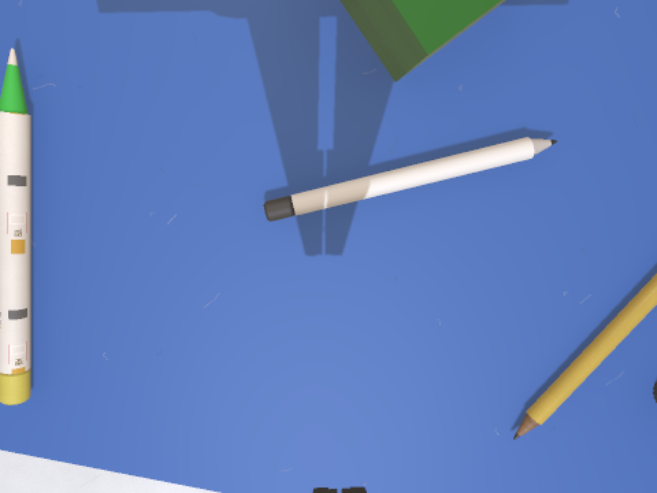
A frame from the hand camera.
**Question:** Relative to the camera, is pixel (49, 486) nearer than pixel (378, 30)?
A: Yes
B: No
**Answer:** B

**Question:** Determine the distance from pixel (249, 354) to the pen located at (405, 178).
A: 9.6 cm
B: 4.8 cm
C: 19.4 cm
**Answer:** A

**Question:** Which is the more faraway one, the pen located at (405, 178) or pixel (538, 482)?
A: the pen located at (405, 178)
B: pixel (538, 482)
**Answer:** B

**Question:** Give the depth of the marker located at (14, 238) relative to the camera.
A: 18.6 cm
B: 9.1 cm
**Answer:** A

